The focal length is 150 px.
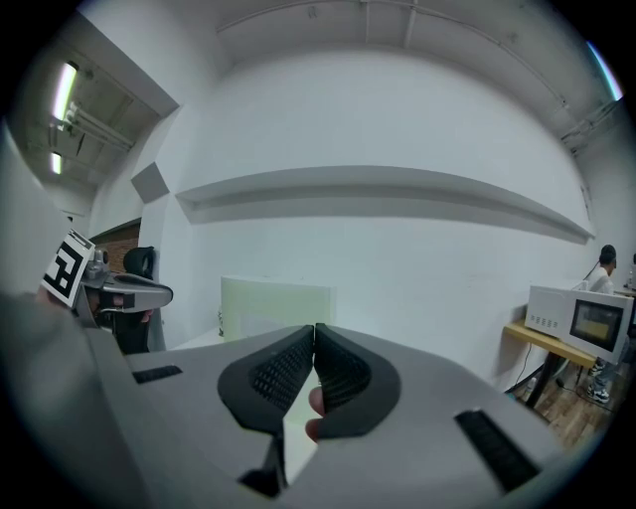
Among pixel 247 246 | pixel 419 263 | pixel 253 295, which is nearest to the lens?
pixel 253 295

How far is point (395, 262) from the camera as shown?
2.055 feet

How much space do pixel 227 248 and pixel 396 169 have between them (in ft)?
2.926

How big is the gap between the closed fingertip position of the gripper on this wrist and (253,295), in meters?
0.190

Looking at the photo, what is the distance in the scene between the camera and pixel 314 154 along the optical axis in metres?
0.541

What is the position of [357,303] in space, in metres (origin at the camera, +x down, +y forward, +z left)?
(0.229, 0.629, -0.170)

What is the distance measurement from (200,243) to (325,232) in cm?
75.9

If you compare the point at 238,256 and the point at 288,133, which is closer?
the point at 288,133

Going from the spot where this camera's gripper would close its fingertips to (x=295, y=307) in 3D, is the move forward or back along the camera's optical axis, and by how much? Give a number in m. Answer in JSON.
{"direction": "forward", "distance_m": 0.132}

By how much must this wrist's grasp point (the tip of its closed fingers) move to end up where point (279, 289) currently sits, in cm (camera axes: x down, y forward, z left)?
(1.2, 14.0, 5.9)

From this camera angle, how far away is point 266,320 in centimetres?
24.9

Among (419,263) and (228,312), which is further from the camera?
(419,263)

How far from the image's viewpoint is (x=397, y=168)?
50.7 centimetres

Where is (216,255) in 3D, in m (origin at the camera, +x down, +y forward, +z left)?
(0.024, 0.748, 0.576)

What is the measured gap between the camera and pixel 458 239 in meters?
0.593

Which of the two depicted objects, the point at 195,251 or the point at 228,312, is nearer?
the point at 228,312

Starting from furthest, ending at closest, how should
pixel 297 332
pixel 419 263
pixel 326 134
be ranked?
pixel 419 263, pixel 326 134, pixel 297 332

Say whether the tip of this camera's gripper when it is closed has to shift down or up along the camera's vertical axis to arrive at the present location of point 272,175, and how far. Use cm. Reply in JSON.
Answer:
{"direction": "up", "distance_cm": 38.6}

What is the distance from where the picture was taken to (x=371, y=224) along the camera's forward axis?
65.7 cm

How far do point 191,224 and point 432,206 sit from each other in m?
1.409

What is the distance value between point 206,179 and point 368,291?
37.44 inches

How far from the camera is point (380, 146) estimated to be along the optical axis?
1.679 feet

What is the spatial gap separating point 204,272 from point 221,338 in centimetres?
40.6

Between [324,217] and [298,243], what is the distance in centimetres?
17.0

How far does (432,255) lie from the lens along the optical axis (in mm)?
605

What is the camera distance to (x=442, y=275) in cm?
58.9

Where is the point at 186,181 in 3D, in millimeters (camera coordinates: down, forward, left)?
(-393, 630, 740)
